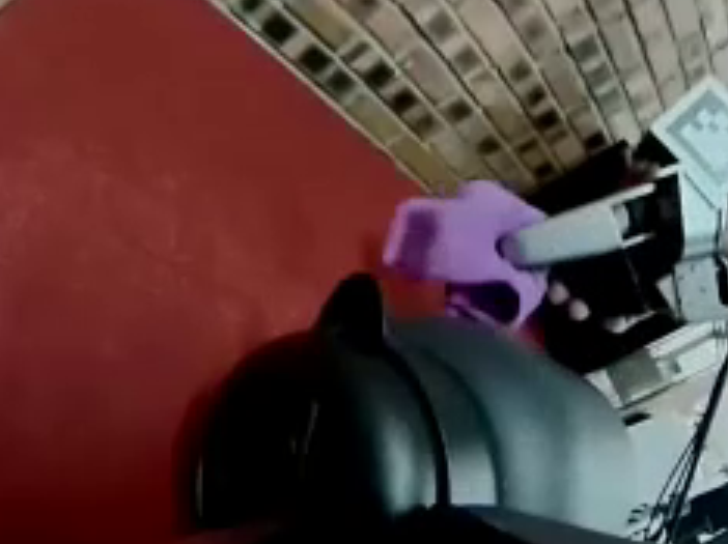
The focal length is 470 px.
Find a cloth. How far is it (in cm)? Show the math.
Location: (465, 247)
Edges: (395, 211), (545, 280)
Size in pixels = √((545 - 395)² + (280 - 211)²) = 165 px
Actual size ≈ 11.1 cm
Distance = focal length · actual size / size in pixels = 470 · 11.1 / 165 = 31.6 cm
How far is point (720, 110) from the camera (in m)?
0.258
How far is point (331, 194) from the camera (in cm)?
39.6
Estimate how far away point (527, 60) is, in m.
0.745
